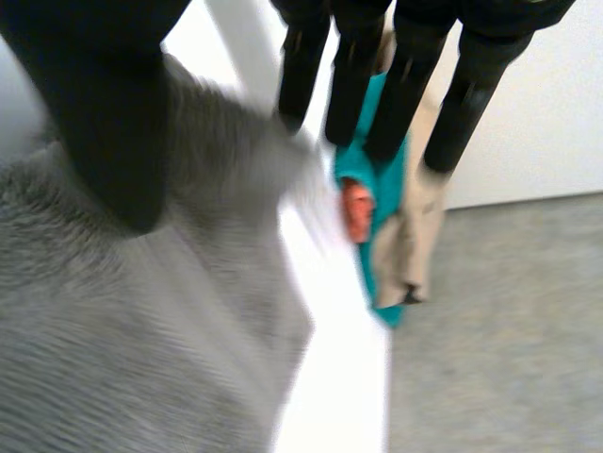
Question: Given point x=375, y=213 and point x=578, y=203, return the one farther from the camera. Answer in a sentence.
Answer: Point x=578, y=203, it's more distant.

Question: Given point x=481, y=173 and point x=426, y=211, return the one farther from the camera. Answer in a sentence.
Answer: Point x=481, y=173, it's more distant.

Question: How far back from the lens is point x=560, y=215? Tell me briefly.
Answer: Depth: 71.7 cm.

